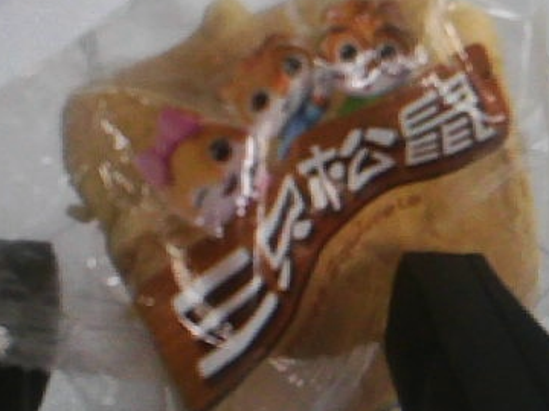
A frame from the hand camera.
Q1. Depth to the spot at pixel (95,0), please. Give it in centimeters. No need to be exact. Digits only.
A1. 34

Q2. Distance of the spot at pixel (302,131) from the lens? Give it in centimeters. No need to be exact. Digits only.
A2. 11

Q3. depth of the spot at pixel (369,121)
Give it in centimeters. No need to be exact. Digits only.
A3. 12

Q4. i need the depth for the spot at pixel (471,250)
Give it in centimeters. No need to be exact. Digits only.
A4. 13

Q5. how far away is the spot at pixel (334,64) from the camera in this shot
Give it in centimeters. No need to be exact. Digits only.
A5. 12

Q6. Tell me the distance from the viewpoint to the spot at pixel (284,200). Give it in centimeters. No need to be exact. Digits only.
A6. 11

